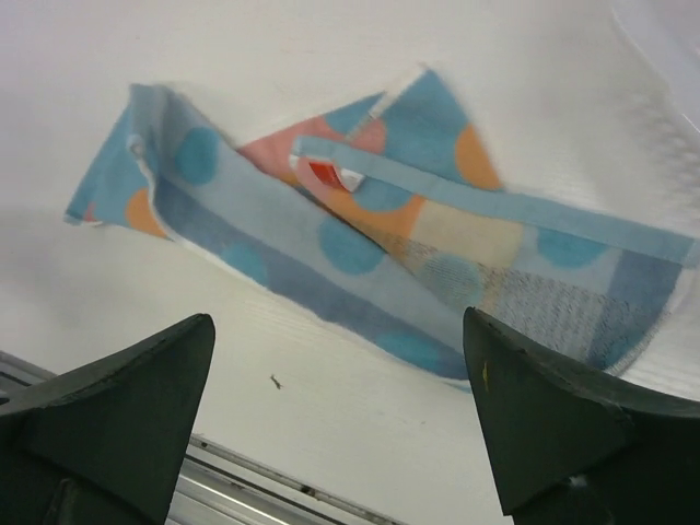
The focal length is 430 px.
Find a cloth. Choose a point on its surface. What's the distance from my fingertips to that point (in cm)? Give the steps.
Where the fingertips would meet: pixel (336, 321), depth ≈ 14.9 cm
Cloth: pixel (387, 257), depth ≈ 28.9 cm
Ahead = object depth − fingertip depth = 28.9 − 14.9 = 14.0 cm
Right of the fingertips ≈ 2.9 cm
Down from the fingertips ≈ -2.5 cm
Straight-line distance = √(ahead² + right² + down²) = √(14.0² + 2.9² + (-2.5)²) = 14.5 cm
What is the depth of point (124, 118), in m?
0.36
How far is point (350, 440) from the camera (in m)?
0.31
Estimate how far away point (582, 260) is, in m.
0.25
